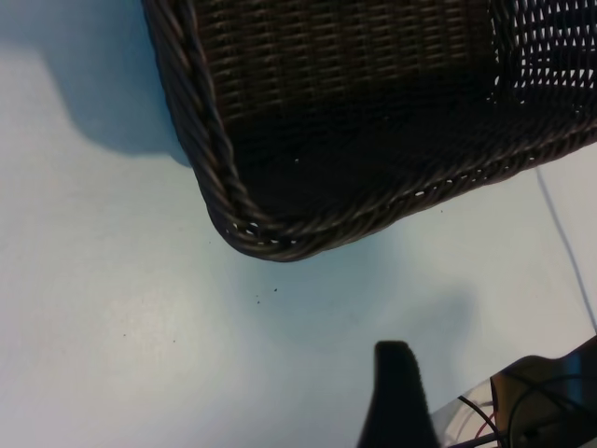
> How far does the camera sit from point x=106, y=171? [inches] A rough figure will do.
8 inches.
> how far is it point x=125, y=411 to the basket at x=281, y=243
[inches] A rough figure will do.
5 inches.
